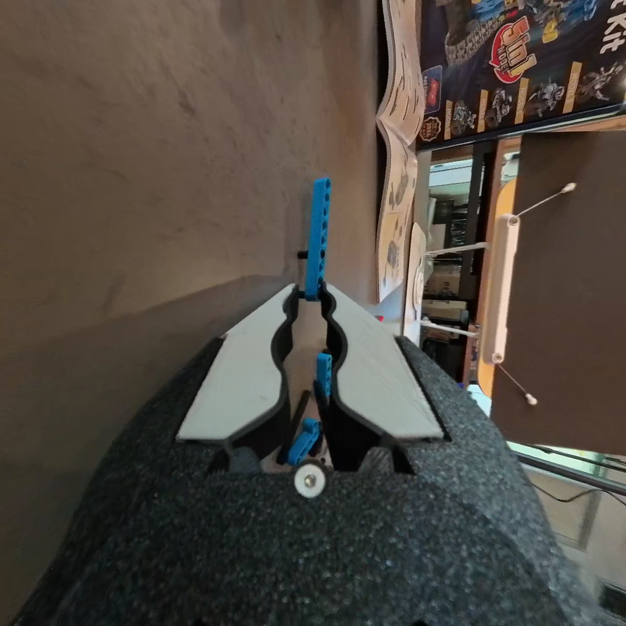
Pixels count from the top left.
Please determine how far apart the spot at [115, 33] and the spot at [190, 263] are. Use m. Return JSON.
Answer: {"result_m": 0.064}
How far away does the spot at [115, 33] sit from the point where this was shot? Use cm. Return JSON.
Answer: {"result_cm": 7.2}
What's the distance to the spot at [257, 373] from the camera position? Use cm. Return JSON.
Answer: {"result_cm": 8.0}
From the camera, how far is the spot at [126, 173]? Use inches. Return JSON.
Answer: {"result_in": 3.0}
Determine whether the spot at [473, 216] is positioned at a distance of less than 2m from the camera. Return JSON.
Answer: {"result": true}
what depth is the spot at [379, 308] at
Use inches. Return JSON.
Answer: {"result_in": 12.7}
